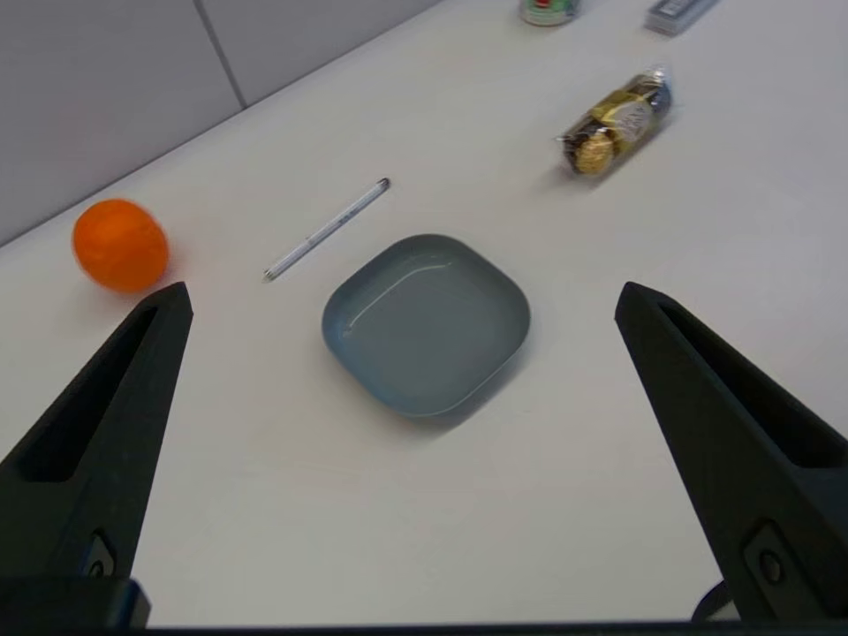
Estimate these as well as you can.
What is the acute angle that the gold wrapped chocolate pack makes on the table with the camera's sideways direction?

42 degrees

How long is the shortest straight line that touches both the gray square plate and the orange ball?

151 millimetres

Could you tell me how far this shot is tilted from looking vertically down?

31 degrees

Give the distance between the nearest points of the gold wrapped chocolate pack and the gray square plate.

112 millimetres

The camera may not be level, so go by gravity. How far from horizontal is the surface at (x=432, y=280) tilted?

4 degrees

